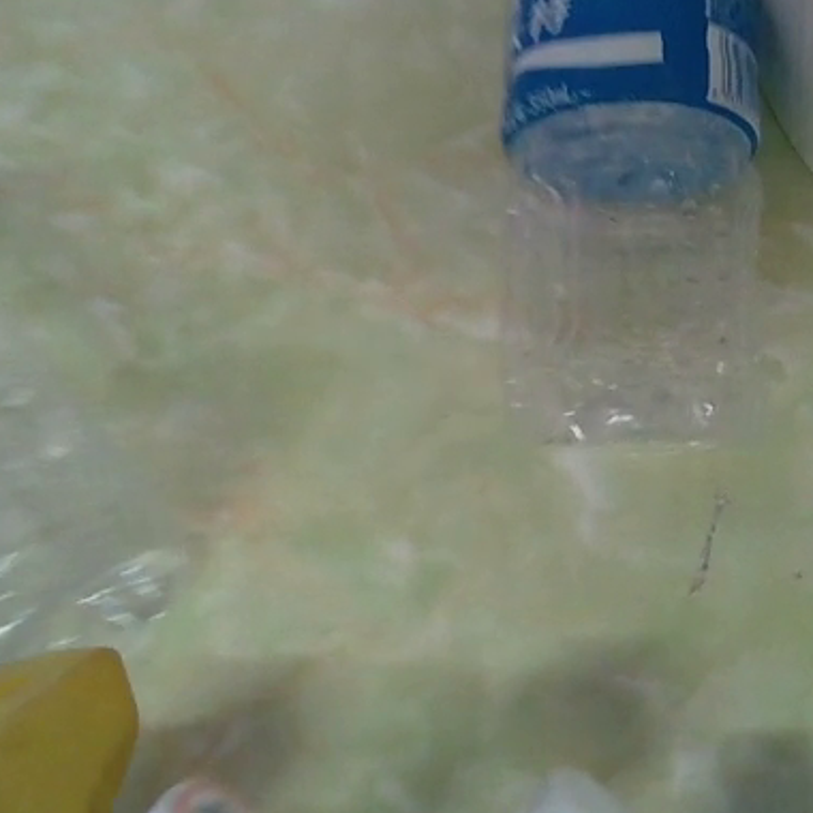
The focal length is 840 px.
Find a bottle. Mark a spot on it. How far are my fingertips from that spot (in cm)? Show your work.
Where the fingertips would meet: at (545, 680), depth ~ 9.3 cm
Bottle: at (632, 118), depth ~ 18.1 cm
Forward = object depth - fingertip depth = 18.1 - 9.3 = 8.8 cm
Right of the fingertips ~ 2.0 cm
Down from the fingertips ~ -8.8 cm
Total distance = sqrt(forward**2 + right**2 + down**2) = sqrt(8.8**2 + 2.0**2 + (-8.8)**2) = 12.6 cm
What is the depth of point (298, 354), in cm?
25.0
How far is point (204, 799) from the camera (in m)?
0.202
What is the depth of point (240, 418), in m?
0.249
